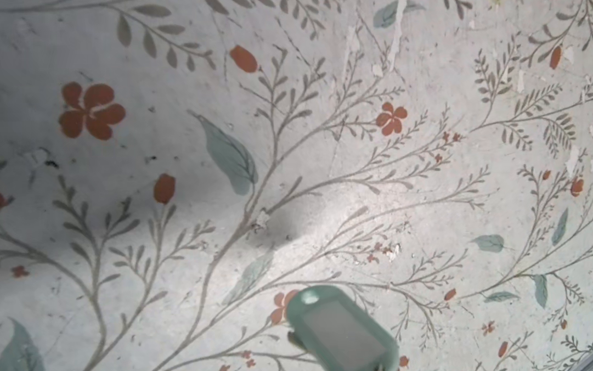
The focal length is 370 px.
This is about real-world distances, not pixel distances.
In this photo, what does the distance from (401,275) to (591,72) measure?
153 mm

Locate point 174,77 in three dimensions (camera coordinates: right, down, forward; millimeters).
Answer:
(-37, -32, 131)

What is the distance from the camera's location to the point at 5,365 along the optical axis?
138mm

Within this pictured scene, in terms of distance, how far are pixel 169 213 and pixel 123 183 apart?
16 mm

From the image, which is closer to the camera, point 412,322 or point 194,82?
point 194,82

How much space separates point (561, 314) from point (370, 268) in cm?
17.1

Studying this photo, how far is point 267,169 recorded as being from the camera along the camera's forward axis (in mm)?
146

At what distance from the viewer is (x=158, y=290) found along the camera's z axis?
146 mm

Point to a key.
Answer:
[340,337]

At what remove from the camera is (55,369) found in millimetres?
143

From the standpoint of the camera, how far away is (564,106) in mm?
183

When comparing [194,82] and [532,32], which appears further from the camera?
[532,32]

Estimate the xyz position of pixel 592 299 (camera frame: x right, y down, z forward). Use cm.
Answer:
(22.3, 8.0, 23.6)

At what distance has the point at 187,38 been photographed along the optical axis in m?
0.130

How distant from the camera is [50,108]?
0.125 metres

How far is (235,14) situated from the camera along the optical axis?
0.132m

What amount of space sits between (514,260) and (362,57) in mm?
147

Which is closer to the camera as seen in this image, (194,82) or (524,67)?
(194,82)
